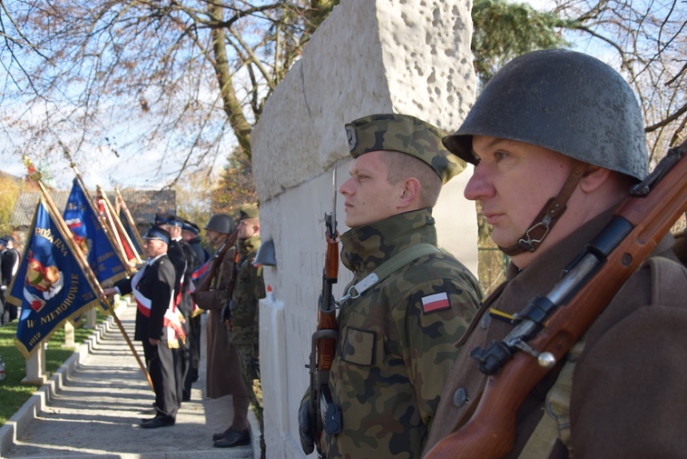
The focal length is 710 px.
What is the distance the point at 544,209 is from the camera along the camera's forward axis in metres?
1.31

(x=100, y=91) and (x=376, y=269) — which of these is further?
(x=100, y=91)

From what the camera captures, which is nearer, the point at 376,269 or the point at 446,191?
the point at 376,269

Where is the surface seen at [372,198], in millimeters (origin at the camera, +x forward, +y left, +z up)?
(2478, -101, 107)

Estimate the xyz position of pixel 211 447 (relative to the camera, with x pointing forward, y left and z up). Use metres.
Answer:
(6.88, 1.28, -2.10)

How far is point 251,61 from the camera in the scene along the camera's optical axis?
11684 mm

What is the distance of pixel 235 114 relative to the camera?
39.9ft

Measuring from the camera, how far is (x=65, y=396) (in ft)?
31.2

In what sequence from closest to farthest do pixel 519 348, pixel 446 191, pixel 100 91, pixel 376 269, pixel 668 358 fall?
pixel 668 358 → pixel 519 348 → pixel 376 269 → pixel 446 191 → pixel 100 91

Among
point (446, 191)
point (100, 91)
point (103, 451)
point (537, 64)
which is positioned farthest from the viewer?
point (100, 91)

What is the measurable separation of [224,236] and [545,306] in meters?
7.97

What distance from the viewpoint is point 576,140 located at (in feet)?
4.27

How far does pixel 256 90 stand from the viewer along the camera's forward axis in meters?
12.1

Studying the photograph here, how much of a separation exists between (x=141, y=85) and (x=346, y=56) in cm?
923

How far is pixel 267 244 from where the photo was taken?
18.7 feet

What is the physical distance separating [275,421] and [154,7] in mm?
7414

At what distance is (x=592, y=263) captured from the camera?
1.12 m

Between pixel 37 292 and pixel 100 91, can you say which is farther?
pixel 100 91

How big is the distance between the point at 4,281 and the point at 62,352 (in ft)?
21.6

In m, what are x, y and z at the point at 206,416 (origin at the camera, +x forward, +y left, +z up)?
(8.33, 1.60, -2.18)

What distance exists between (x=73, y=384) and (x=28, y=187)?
33.2m

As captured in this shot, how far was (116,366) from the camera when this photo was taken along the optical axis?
39.7 ft

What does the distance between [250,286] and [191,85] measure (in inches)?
246
